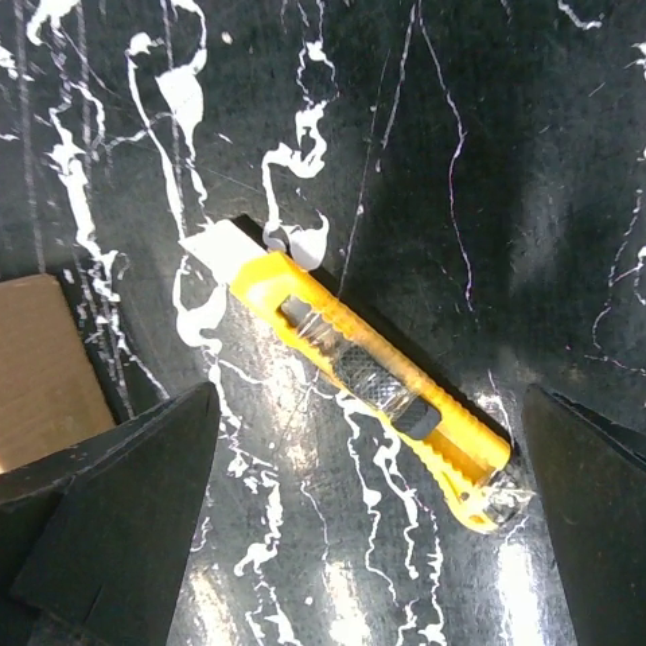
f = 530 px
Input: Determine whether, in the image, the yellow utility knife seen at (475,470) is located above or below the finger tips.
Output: Below
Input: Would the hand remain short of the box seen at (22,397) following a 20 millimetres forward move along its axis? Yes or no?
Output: No
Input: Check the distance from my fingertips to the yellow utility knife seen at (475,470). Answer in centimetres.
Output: ~6 centimetres
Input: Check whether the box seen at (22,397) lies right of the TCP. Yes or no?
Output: No
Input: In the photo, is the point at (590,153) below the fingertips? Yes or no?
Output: No
